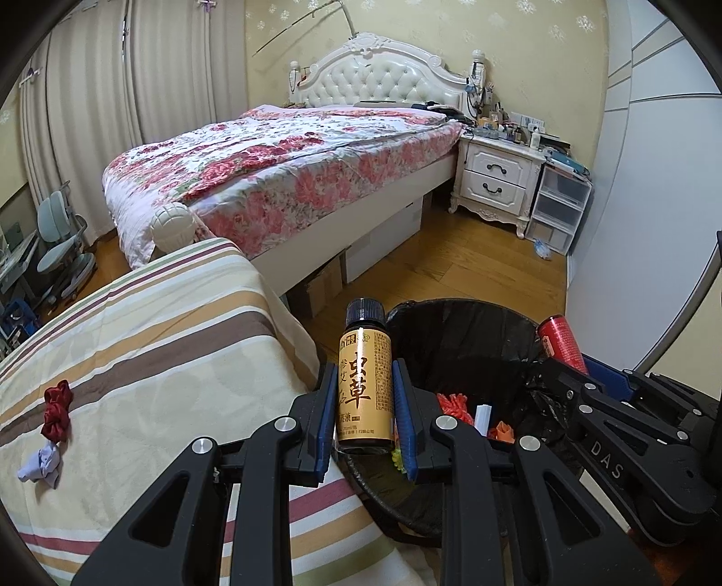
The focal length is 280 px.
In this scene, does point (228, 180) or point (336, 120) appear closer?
point (228, 180)

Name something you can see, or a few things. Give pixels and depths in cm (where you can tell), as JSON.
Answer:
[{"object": "floral bed", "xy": [289, 167], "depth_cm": 63.5}, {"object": "white nightstand", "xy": [499, 180], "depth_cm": 140.5}, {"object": "crumpled lilac scrap", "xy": [41, 464]}, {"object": "black-lined trash bin", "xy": [456, 325], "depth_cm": 33.1}, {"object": "small amber bottle", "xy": [364, 388], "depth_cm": 10.2}, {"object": "red scrunchie", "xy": [57, 408]}]

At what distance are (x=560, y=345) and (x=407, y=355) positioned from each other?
0.216m

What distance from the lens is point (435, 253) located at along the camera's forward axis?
1400 millimetres

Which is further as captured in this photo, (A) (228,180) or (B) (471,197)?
(B) (471,197)

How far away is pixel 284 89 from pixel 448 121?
81.12 inches

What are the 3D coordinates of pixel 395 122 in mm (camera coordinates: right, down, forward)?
(148, -867, 1113)

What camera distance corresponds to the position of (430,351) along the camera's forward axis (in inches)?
13.55

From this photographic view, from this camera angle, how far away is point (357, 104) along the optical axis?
5.274ft

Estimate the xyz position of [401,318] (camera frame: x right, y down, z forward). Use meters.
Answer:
(0.042, 0.017, 0.313)

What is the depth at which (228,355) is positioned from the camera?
0.617ft

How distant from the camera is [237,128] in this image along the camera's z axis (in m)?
1.353

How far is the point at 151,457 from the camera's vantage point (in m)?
0.120

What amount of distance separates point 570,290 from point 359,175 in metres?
1.130

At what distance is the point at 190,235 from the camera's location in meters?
0.439

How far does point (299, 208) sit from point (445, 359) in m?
0.575

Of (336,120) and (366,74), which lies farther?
(366,74)

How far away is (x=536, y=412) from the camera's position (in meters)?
0.268
